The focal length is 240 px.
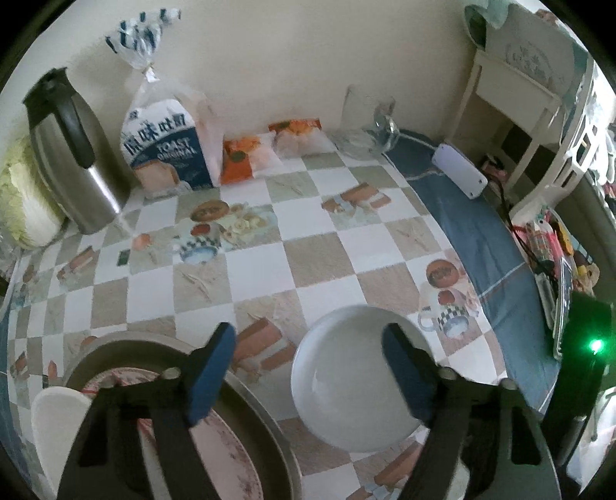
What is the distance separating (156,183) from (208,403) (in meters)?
0.32

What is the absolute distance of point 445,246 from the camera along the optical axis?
285 millimetres

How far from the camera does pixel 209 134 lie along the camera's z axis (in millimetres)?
253

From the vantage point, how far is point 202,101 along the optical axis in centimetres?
22.8

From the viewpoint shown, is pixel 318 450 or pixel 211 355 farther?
pixel 318 450

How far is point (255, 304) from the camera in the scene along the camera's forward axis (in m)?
0.23

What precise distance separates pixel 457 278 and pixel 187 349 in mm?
308

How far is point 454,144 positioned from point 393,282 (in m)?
0.49

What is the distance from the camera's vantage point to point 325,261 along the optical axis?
262 millimetres

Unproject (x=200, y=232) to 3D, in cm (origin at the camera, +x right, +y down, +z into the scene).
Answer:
(-13.3, -3.9, 27.2)

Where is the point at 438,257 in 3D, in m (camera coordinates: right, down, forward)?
(0.172, -0.008, 0.275)

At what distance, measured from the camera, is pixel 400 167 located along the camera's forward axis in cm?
37.0

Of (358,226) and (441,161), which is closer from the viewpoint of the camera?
(358,226)

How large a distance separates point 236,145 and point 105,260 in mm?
256

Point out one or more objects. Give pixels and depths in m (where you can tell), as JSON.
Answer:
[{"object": "toast bag", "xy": [166, 150], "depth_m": 0.233}, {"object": "round metal tray", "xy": [266, 419], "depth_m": 0.130}, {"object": "white dish", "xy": [58, 419]}, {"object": "glass mug", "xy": [366, 123]}, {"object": "white power strip", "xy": [460, 169], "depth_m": 0.349}, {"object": "pink floral plate", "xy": [227, 454], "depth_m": 0.128}]

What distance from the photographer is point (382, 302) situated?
9.47 inches

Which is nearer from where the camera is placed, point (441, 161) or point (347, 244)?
point (347, 244)

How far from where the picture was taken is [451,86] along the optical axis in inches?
13.76
